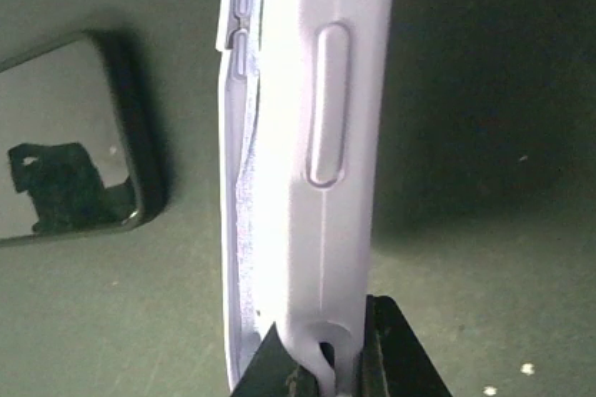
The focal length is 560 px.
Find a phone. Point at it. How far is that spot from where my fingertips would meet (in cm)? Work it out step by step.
Where the fingertips would meet: at (337, 327), depth ≈ 9.6 cm
Phone: at (33, 152), depth ≈ 22.7 cm
Ahead = object depth - fingertip depth = 22.7 - 9.6 = 13.1 cm
Right of the fingertips ≈ -12.0 cm
Down from the fingertips ≈ -2.6 cm
Total distance = √(ahead² + right² + down²) = √(13.1² + (-12.0)² + (-2.6)²) = 18.0 cm
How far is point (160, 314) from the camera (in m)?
0.221
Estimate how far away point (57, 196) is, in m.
0.223
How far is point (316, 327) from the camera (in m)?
0.071
